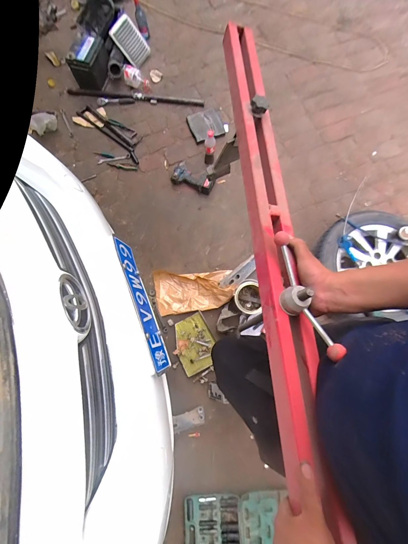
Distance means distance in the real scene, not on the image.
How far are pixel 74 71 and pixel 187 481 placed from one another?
2.03m

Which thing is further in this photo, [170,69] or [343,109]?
[343,109]

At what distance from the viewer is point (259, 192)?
0.53 m

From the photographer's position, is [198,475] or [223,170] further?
[198,475]

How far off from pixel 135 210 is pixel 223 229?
482 millimetres

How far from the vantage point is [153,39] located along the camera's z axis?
4.371ft

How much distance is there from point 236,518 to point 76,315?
1.29 metres

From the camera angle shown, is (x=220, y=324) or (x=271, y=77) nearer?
(x=220, y=324)

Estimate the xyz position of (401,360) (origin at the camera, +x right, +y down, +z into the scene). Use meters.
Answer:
(0.232, 0.104, 0.306)

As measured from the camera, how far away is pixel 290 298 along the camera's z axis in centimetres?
43.9

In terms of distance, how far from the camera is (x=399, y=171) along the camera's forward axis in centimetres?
171.8

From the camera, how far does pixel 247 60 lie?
1.980 feet

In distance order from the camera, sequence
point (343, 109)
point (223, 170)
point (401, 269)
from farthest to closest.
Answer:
1. point (343, 109)
2. point (223, 170)
3. point (401, 269)

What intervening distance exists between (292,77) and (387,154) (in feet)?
2.78

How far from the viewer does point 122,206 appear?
1377mm

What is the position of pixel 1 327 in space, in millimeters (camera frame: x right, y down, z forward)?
(-352, 96, 454)

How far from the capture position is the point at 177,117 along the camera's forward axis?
137.5cm

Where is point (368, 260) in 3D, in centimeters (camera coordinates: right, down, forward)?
(79.5, -5.5, 126.0)

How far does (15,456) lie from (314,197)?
157.3 cm

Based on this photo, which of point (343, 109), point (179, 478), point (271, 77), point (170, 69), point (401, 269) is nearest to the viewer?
point (401, 269)

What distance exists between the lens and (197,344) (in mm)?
1286

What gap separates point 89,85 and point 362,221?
154.0cm

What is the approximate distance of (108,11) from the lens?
120.7cm
